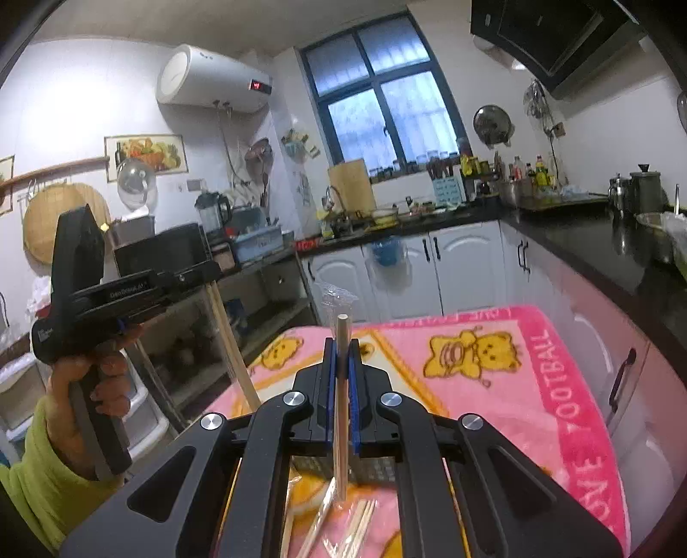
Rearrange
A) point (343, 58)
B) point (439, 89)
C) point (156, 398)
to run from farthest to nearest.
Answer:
1. point (343, 58)
2. point (439, 89)
3. point (156, 398)

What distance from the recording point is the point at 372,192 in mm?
1984

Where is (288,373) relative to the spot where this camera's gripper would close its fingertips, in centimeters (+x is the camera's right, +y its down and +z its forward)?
(-13.6, 20.0, 51.4)

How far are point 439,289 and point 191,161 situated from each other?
1.777 m

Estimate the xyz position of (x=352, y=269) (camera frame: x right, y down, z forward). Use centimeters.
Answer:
(7.2, -7.6, 164.7)

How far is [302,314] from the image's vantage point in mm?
1835

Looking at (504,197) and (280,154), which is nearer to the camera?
(504,197)

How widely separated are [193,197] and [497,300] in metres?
1.968

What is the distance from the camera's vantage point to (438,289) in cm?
148.2

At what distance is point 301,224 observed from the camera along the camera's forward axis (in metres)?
2.014

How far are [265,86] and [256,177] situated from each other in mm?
749

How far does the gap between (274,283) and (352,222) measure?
0.759 metres

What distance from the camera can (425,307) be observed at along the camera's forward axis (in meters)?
1.560

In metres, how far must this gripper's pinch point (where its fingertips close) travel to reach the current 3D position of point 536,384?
0.426

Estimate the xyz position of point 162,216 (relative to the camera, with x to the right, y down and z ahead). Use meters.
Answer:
(-1.021, -0.376, 1.217)

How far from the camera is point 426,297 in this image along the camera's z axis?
153.2 cm

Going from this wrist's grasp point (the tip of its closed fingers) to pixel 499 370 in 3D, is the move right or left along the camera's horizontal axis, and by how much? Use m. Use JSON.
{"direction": "right", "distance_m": 0.303}

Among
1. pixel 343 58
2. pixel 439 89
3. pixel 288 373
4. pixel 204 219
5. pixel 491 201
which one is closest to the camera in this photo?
pixel 288 373

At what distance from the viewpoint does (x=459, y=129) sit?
1.616m

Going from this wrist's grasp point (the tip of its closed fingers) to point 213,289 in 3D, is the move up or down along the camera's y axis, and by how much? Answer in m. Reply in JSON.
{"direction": "up", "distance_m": 0.030}

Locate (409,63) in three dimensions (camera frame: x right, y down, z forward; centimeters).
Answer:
(57.9, -184.1, 159.5)

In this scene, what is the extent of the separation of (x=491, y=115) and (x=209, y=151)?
6.627 ft

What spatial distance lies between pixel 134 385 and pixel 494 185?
2265 millimetres

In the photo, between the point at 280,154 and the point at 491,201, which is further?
the point at 280,154

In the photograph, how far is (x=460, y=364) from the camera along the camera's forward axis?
19.03 inches

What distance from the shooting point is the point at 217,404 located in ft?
1.841

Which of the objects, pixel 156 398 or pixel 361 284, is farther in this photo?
pixel 361 284
